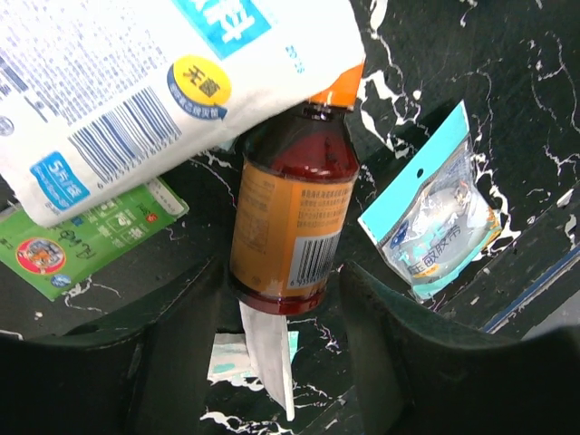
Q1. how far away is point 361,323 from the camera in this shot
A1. 11 centimeters

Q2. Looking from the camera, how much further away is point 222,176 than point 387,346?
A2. 7 centimeters

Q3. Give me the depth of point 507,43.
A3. 17 centimeters

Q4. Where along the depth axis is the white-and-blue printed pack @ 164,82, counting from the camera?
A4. 10 centimeters

